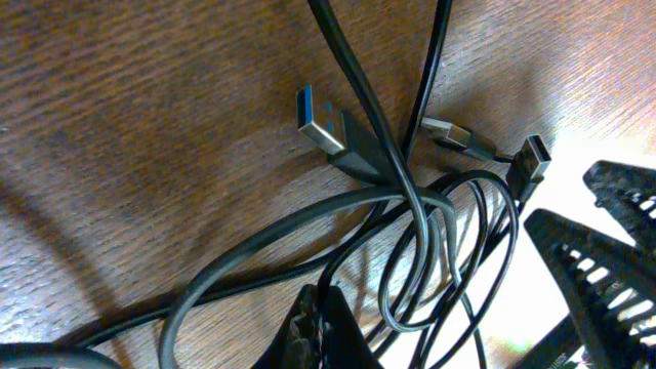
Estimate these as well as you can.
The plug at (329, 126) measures 12 mm across.
